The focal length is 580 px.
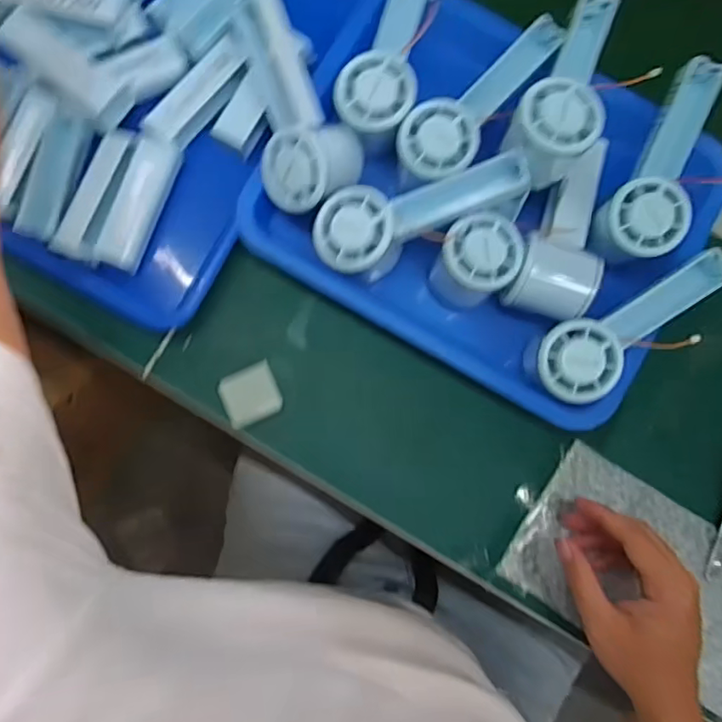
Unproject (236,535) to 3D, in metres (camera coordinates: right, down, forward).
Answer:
(-0.140, 0.194, 0.630)

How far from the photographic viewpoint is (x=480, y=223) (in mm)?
428

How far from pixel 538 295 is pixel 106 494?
96.5 centimetres

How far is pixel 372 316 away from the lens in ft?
1.54

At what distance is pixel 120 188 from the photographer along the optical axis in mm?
441

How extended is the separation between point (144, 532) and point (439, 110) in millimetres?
1004

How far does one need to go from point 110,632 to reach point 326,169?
319 mm

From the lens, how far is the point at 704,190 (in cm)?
46.3

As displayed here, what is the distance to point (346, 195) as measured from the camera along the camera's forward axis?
0.42 m

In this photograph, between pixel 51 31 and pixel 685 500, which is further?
pixel 685 500

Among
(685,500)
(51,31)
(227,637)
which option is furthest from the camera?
(685,500)

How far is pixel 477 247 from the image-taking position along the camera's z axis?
0.42 m

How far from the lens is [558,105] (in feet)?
1.33

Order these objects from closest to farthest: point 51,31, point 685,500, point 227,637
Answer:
point 227,637, point 51,31, point 685,500

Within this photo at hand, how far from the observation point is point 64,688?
0.17 m

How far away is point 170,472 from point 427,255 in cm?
86.8

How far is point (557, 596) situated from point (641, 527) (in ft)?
0.32

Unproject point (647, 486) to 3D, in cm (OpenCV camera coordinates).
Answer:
(22.4, 9.9, 46.6)

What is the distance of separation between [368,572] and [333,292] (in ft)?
1.03

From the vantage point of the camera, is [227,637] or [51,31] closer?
[227,637]

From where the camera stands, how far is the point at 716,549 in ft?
1.55

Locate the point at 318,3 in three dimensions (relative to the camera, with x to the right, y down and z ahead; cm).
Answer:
(-3.7, -29.1, 47.7)
